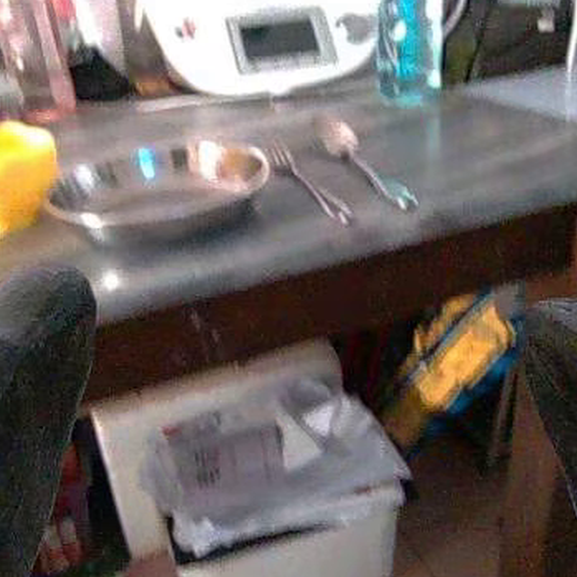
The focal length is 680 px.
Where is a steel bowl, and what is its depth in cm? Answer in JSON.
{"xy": [171, 192], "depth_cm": 52.1}
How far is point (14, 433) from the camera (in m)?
0.072
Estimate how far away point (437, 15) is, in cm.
70.4
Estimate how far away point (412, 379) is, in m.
1.006
